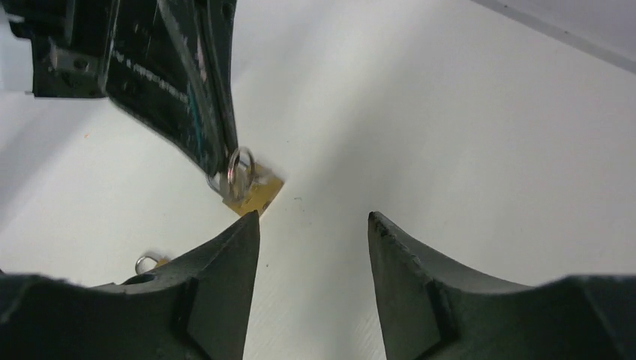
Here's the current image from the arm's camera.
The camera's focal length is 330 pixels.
Which is more close to camera, the spot at pixel (616, 210) or the spot at pixel (603, 49)? Tell me briefly.
The spot at pixel (616, 210), I think.
Tell me the distance from the camera to the spot at pixel (473, 211). Round it. Tell me briefly.
That's 40 cm.
Is it the spot at pixel (73, 176) or the spot at pixel (567, 181) that's closer to the camera? Tell me briefly.
It looks like the spot at pixel (567, 181) is nearer.
